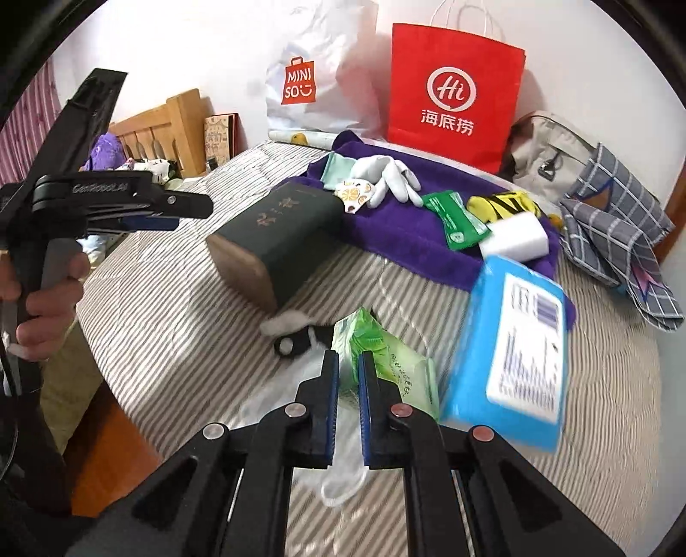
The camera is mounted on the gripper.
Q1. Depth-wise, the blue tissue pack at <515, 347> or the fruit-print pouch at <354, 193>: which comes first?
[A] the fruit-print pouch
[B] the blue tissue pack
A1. [B] the blue tissue pack

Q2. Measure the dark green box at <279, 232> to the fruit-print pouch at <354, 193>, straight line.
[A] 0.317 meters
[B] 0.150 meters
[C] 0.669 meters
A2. [B] 0.150 meters

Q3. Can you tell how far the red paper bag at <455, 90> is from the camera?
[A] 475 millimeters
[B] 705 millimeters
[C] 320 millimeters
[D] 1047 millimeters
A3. [C] 320 millimeters

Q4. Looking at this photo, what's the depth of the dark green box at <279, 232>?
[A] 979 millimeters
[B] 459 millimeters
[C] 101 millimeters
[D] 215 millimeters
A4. [D] 215 millimeters

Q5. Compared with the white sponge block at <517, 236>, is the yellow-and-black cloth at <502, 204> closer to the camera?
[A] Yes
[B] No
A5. [B] No

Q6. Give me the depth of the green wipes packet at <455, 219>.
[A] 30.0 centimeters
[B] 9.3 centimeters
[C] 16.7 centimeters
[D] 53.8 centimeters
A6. [A] 30.0 centimeters

